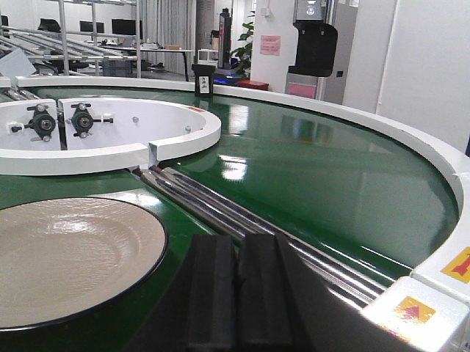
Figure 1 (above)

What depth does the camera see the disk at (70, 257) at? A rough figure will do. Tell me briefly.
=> 38 cm, roughly.
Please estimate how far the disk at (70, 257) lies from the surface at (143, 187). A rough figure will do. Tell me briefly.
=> About 23 cm, straight-line.
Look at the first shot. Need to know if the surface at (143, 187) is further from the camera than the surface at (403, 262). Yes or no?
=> yes
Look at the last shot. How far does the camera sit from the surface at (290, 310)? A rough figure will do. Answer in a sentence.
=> The surface at (290, 310) sits about 8 cm away.
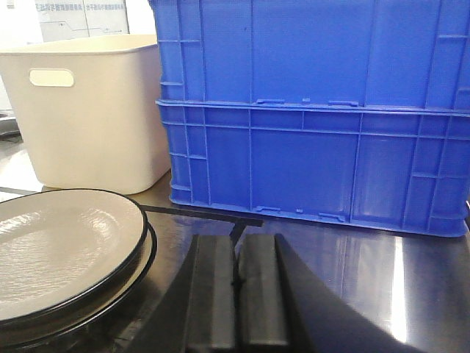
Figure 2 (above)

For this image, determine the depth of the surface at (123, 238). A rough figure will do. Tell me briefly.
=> About 39 cm from the camera.
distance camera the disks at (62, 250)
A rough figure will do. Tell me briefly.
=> About 40 cm.
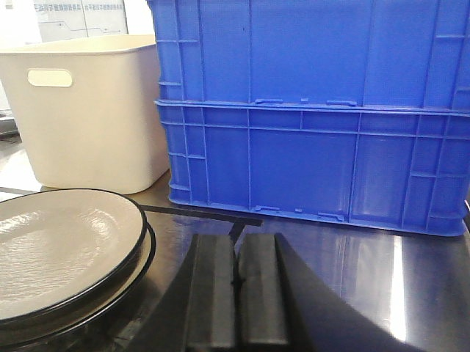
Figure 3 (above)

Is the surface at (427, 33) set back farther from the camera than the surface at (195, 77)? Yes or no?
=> no
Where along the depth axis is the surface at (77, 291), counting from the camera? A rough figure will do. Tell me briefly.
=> 31 cm from the camera.
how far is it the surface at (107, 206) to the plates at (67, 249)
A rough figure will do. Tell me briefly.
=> Around 8 cm, point to point.
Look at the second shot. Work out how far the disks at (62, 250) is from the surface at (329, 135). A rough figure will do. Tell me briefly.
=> Around 34 cm, point to point.
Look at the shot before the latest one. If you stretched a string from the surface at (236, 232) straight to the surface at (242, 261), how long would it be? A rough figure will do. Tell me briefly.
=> Best guess: 40 cm.
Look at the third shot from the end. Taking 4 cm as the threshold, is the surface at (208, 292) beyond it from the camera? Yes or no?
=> yes
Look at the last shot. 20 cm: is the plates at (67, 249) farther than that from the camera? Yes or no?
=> yes
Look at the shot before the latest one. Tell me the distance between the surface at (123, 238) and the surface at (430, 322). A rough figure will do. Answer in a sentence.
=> I'd say 31 cm.
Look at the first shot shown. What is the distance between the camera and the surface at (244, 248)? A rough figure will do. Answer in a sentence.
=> The depth is 11 cm.
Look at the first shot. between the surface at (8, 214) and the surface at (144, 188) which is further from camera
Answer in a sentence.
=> That's the surface at (144, 188).
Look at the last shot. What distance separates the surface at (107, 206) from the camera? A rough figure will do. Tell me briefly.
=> Looks like 46 cm.
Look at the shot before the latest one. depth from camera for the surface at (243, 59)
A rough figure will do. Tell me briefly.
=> Approximately 45 cm.
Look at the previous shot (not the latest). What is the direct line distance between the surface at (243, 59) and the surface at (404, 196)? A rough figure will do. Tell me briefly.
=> 26 cm or so.
